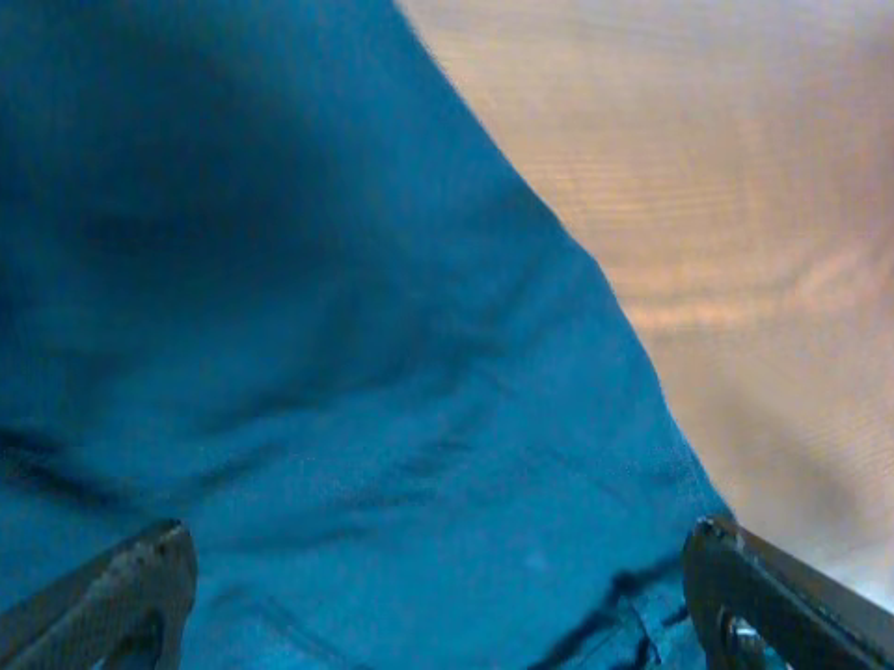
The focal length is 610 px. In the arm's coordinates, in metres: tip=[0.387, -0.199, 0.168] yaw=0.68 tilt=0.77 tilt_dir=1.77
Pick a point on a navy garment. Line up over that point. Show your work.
Navy garment: at (308, 354)
Where the gripper would land: (273, 498)
Gap right in the image ≈ 0.009 m
Gap up in the image ≈ 0.057 m
Image right, in the arm's axes = (cos(yaw), sin(yaw)) = (cos(0.68), sin(0.68)) = (0.778, 0.629)
Image up, in the arm's axes = (-sin(yaw), cos(yaw)) = (-0.629, 0.778)
Move = gap right × image right + gap up × image up = 0.009 × (0.778, 0.629) + 0.057 × (-0.629, 0.778) = (-0.029, 0.050) m
New position = tip + move = (0.387, -0.199) + (-0.029, 0.050) = (0.358, -0.149) m
Distance to move = √((-0.029)² + 0.050²) = 0.058 m
Lined up before the move (within 0.02 m)? 0.058 ≥ 0.02, so no
